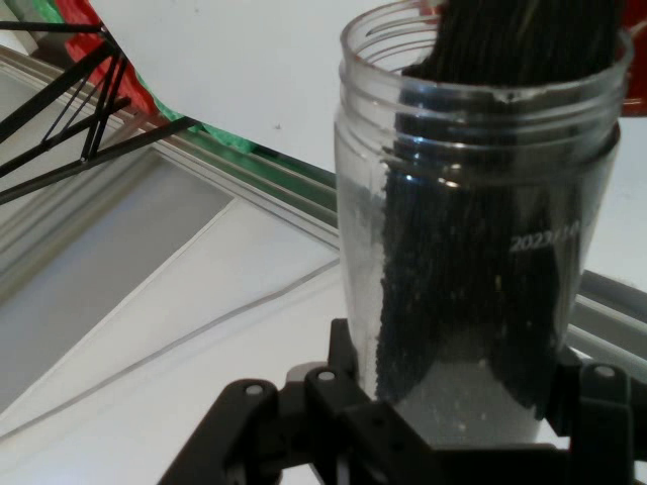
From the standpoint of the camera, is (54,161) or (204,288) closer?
(204,288)

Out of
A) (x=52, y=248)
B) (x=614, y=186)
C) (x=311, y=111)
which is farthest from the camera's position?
(x=52, y=248)

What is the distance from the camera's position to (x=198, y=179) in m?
1.051

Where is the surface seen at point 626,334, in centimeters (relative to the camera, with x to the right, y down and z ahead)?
(21.8, 6.7, 44.5)

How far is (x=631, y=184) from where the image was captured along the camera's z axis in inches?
12.34

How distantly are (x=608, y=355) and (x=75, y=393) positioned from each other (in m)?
0.648

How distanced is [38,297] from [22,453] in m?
0.295

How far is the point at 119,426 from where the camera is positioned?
0.741 m

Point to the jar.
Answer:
[474, 232]

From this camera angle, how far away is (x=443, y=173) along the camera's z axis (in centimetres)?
12.1

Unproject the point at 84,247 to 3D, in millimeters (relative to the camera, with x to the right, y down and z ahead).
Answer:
(-406, 8, 1043)

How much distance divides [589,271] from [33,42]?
3.910 feet

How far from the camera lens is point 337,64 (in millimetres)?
430

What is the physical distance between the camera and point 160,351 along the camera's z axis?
80.2 cm

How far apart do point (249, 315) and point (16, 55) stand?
1.290 m

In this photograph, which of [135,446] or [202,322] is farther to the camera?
[202,322]

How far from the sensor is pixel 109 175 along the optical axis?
1125 millimetres

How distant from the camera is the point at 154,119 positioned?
3.618ft
